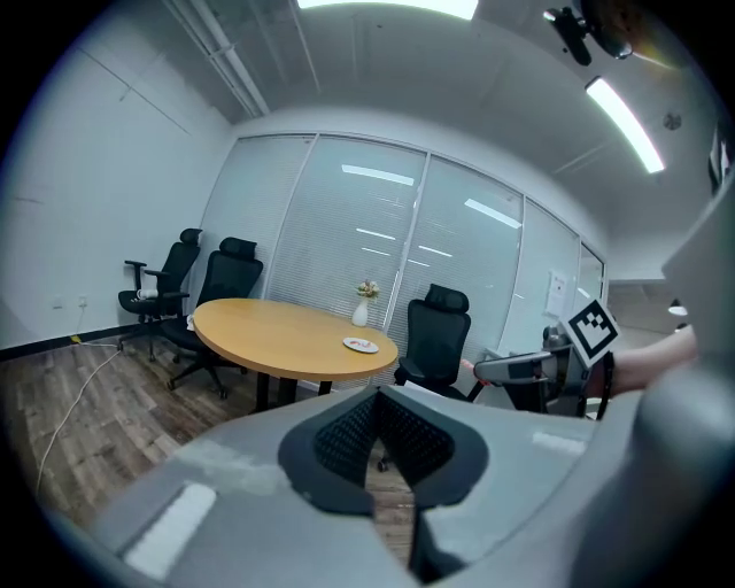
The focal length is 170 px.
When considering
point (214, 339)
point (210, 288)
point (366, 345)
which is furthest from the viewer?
point (210, 288)

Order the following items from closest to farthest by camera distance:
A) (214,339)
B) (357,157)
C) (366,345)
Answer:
(214,339)
(366,345)
(357,157)

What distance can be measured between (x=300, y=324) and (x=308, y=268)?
0.687 m

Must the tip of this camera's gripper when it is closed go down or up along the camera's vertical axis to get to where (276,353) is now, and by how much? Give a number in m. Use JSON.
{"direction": "down", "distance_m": 0.113}

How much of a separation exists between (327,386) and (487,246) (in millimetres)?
1678

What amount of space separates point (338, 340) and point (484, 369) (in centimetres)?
60.8

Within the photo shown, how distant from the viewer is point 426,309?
46.38 inches

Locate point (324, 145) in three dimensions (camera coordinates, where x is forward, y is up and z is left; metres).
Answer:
(1.314, 1.437, 0.438)

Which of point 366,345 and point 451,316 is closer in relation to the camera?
point 366,345

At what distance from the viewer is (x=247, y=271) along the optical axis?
1256 mm

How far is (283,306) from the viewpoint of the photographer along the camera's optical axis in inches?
43.63

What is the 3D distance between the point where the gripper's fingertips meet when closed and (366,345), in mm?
645

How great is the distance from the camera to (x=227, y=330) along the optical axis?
1.572 ft

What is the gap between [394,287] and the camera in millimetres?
1353

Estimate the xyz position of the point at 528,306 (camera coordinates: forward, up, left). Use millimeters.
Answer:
(1337, -98, -1534)

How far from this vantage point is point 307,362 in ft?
1.523

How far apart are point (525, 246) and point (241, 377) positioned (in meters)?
2.864

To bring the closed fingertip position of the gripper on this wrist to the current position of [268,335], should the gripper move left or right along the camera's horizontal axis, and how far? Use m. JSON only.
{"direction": "left", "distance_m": 0.370}

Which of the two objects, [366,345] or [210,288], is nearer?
[366,345]

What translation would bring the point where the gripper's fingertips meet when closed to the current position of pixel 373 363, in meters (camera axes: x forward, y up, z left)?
(0.474, -0.184, -0.003)

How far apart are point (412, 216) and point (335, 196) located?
2.181ft

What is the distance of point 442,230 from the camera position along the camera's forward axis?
1324 millimetres

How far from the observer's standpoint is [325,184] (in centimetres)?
132.9

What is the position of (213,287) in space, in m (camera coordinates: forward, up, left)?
(1.146, 0.069, 1.305)

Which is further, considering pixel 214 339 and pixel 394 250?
pixel 394 250

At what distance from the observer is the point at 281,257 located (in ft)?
4.479

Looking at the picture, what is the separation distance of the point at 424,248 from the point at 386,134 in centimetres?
120.4
